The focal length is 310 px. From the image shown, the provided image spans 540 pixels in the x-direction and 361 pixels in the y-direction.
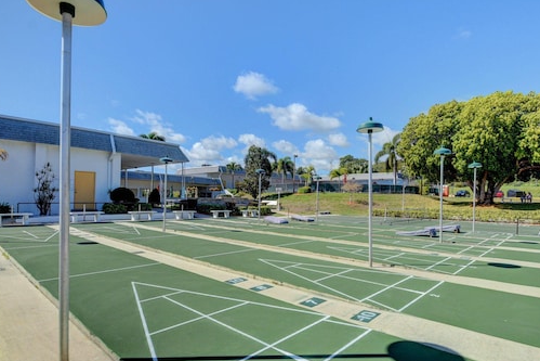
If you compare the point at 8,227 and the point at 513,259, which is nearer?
the point at 513,259

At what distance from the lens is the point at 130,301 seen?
653cm

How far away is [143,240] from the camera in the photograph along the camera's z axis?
15213 mm

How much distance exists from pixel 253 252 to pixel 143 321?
22.1ft

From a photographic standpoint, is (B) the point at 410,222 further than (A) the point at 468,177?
No

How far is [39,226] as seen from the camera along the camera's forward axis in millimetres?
21549

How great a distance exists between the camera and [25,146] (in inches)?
1051

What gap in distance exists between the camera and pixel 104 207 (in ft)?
92.9

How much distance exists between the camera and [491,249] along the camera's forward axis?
1234cm

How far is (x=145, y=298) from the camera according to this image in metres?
6.71

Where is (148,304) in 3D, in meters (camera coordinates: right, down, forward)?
(-2.40, 2.48, 6.37)

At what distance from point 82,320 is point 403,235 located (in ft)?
49.2

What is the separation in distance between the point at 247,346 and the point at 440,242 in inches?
492

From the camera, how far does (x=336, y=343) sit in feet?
14.6

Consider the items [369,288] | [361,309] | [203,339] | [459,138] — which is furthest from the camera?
[459,138]

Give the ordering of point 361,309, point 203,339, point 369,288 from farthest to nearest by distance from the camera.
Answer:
point 369,288 → point 361,309 → point 203,339

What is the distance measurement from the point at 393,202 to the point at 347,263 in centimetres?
3410

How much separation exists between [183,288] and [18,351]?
326cm

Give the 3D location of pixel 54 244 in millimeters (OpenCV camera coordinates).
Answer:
(-8978, 2725, 13822)

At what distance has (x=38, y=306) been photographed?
20.9 ft

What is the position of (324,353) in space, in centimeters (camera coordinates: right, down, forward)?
(75, 238, 414)

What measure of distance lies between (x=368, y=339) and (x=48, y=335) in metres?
4.91

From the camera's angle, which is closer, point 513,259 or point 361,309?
point 361,309
